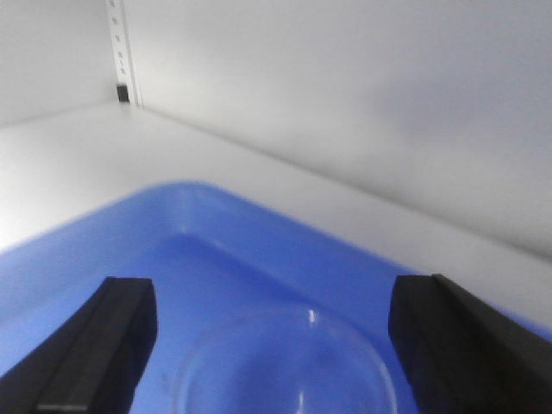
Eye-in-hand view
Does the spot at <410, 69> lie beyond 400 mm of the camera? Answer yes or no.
No.

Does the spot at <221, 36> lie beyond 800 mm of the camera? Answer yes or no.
No.

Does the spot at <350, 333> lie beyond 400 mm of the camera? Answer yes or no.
No.

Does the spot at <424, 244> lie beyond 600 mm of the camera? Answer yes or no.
No.

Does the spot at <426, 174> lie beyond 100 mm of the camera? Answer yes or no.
Yes.

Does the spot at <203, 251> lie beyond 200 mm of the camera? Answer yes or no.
Yes.

